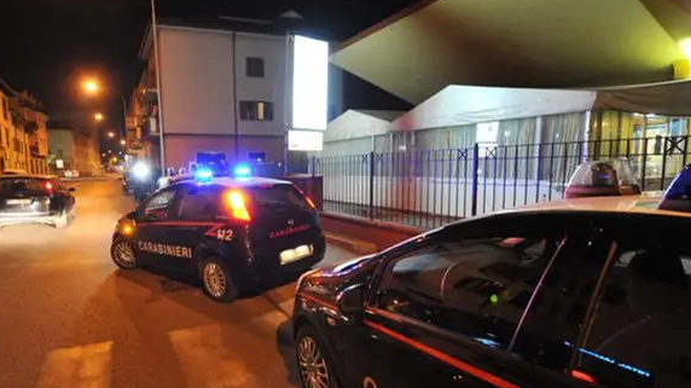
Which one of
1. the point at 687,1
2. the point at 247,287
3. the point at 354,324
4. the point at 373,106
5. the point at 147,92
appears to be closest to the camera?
the point at 354,324

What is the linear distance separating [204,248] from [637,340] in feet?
15.4

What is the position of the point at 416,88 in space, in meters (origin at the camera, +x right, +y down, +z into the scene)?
(2.82, -4.32, 17.04)

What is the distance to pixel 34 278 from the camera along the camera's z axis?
6.11m

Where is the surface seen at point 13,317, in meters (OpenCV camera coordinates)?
(-3.98, 1.48, 4.57)

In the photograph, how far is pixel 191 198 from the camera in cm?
585

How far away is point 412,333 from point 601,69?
40.0 feet

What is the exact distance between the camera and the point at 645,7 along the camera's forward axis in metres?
8.77

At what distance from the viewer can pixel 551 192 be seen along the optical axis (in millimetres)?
8203

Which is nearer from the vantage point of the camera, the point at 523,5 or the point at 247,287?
the point at 247,287

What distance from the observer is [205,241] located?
5302 mm

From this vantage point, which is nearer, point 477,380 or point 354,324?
point 477,380

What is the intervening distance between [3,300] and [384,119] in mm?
10986

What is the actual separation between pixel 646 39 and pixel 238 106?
22735 mm

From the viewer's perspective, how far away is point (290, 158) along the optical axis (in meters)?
26.0

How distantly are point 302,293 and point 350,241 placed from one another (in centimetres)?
527

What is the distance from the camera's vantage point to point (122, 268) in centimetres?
672

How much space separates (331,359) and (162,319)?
2772mm

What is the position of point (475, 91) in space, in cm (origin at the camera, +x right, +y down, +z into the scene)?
(312, -251, 1026)

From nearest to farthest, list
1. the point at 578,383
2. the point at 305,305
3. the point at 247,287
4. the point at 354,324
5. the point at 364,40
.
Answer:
the point at 578,383
the point at 354,324
the point at 305,305
the point at 247,287
the point at 364,40

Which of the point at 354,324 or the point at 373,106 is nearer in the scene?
the point at 354,324

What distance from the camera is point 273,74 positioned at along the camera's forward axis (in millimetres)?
28437

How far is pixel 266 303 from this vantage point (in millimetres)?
5236
